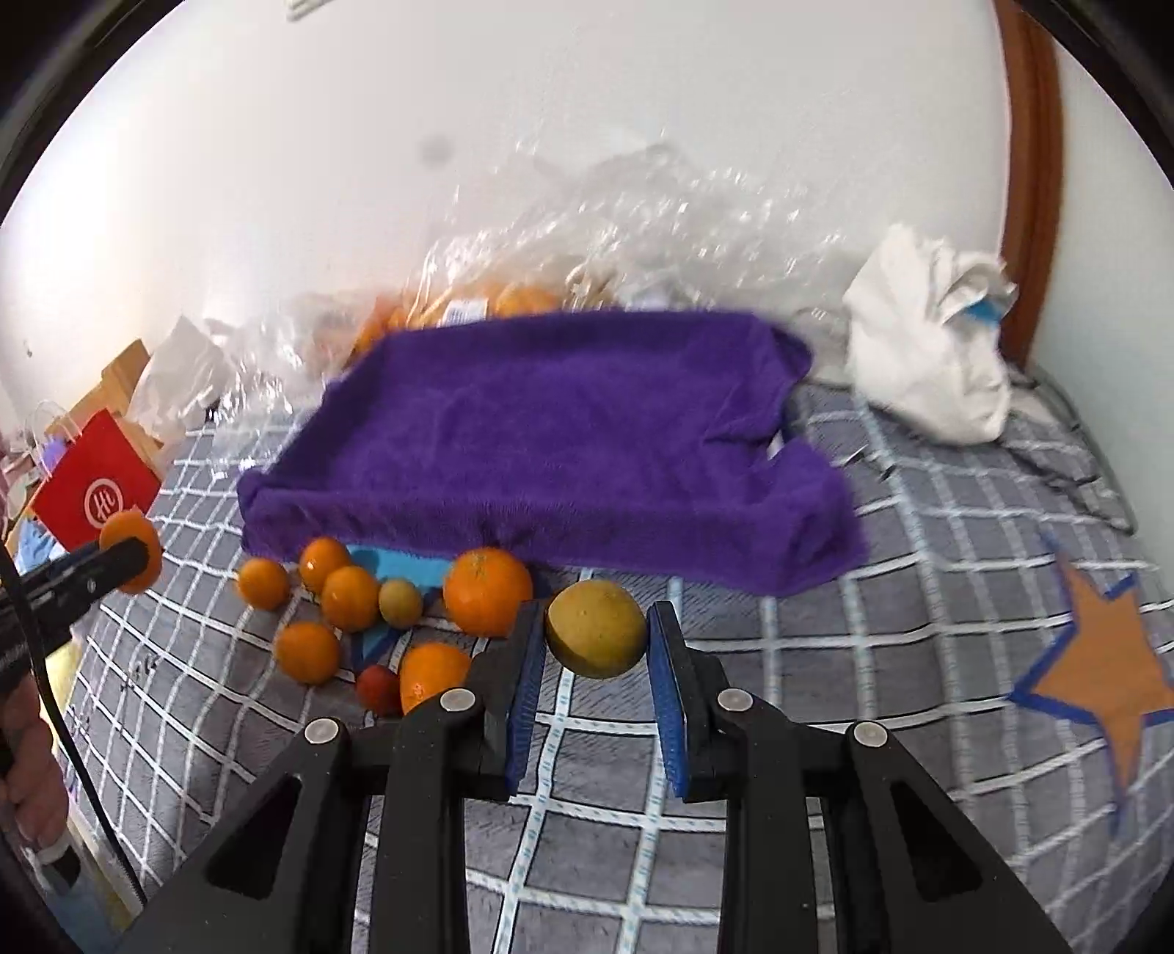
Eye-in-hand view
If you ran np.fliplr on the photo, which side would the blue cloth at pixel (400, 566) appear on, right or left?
right

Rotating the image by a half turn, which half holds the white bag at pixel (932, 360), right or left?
left

